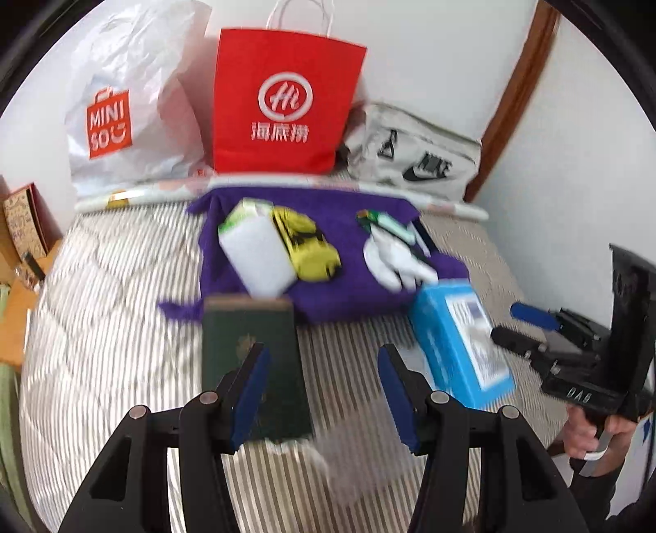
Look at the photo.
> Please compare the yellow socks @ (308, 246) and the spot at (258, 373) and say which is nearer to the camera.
The spot at (258, 373).
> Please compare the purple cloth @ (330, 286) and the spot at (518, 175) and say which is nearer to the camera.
The purple cloth @ (330, 286).
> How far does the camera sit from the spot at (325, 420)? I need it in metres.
0.220 m.
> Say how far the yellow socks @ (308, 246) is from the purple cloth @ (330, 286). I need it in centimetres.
5.7 cm.
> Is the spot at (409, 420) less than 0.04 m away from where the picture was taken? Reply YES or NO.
NO.
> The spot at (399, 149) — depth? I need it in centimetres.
41.7 cm.
